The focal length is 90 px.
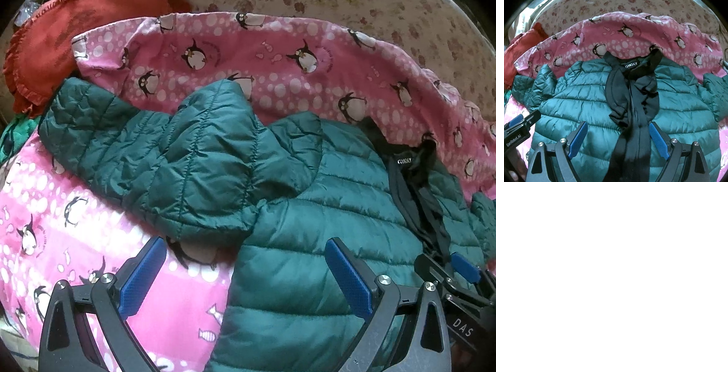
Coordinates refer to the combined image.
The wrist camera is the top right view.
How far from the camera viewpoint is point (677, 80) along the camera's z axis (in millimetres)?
192

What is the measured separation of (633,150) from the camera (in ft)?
0.320

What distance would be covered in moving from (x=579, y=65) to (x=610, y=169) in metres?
0.285

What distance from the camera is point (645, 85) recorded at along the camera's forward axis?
170 mm

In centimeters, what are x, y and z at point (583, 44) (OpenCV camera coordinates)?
(-12.0, -19.7, 24.6)

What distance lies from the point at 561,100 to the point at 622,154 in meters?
0.169

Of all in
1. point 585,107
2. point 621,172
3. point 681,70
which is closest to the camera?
point 621,172

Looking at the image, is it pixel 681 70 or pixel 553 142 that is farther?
pixel 681 70

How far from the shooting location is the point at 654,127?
0.315ft

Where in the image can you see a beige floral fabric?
[602, 8]

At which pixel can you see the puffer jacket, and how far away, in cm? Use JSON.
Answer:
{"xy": [590, 100], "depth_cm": 17.0}

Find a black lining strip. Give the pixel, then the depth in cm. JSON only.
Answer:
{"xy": [638, 125], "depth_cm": 11.8}

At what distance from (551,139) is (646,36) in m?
0.356

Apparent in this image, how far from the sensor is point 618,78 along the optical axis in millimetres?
199

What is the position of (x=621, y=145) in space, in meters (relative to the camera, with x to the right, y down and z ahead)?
(0.006, 0.062, 0.103)

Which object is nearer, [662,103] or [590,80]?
[662,103]

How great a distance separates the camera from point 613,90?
0.179 m

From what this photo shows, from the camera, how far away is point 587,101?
16.6cm

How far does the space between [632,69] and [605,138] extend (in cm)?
18.7

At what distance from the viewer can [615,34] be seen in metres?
0.222
